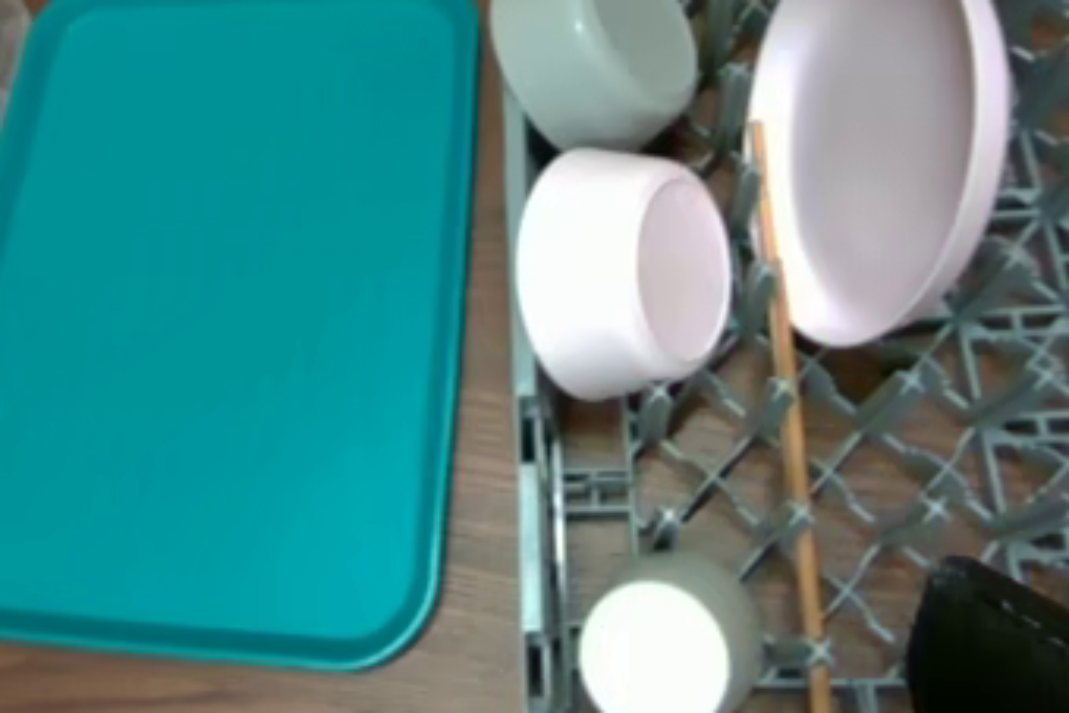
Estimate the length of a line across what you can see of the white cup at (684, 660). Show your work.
Physical span ≈ 6.1 cm
Opposite edges: (608, 590), (735, 708)
Span in pixels = √((735 - 608)² + (708 - 590)²) = 173 px
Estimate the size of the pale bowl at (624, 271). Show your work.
Physical span ≈ 10.4 cm
Opposite edges: (624, 155), (624, 394)
Span in pixels = 394 - 155 = 239 px
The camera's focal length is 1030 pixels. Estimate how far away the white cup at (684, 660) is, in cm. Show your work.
Depth = focal length · physical span / span in pixels = 1030 · 6.1 / 173 = 36.3 cm
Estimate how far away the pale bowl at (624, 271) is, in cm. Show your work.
Depth = focal length · physical span / span in pixels = 1030 · 10.4 / 239 = 44.8 cm
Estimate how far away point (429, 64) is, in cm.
62.9
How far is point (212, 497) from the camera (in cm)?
54.4
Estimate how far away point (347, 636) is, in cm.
50.4
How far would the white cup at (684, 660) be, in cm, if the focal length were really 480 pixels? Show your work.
Depth = focal length · physical span / span in pixels = 480 · 6.1 / 173 = 16.9 cm
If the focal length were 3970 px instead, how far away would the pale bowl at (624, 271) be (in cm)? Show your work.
Depth = focal length · physical span / span in pixels = 3970 · 10.4 / 239 = 172.8 cm
